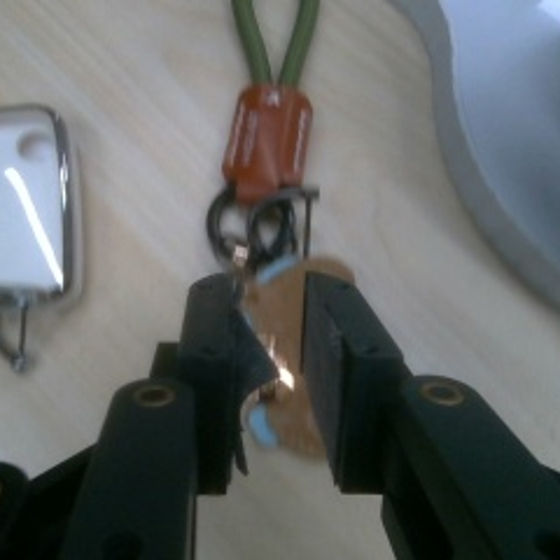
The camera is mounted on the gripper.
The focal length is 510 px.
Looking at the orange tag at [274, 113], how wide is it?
2.4 cm.
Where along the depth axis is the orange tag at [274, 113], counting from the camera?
15.9 cm.
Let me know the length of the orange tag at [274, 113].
3.8 cm.
